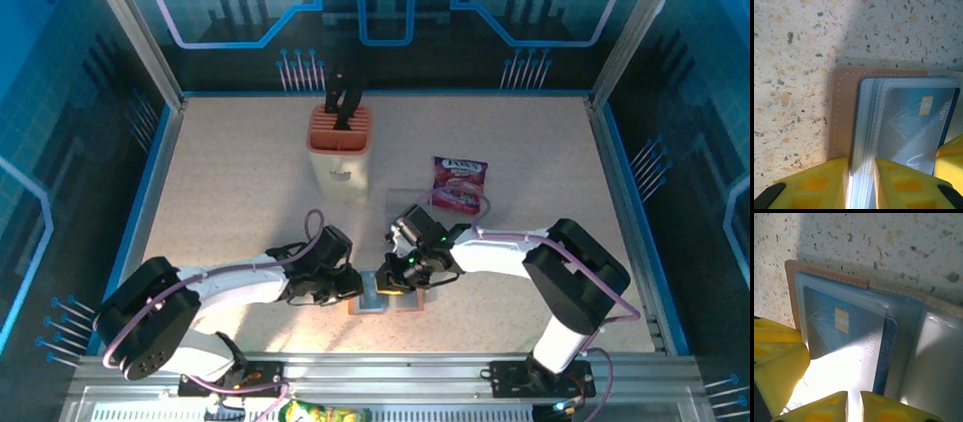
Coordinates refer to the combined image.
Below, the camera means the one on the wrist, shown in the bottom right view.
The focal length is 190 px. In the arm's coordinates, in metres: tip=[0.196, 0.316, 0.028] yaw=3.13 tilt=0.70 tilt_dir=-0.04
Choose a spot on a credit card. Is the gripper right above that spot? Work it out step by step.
Credit card: pixel (841, 333)
Going straight down, the gripper lands at: (864, 391)
Gap right in the picture ≈ -0.013 m
Gap up in the picture ≈ 0.030 m
Picture right, in the arm's axes = (cos(yaw), sin(yaw)) = (cos(3.13), sin(3.13)) = (-1.000, 0.012)
Picture up, in the arm's axes = (-sin(yaw), cos(yaw)) = (-0.012, -1.000)
Move = gap right * picture right + gap up * picture up = -0.013 * (-1.000, 0.012) + 0.030 * (-0.012, -1.000) = (0.013, -0.030) m
New position = tip + move = (0.196, 0.316) + (0.013, -0.030) = (0.209, 0.286) m
Length of the move = sqrt(0.013^2 + (-0.030)^2) = 0.033 m
Lined up (within 0.02 m)? 0.033 >= 0.02, so no
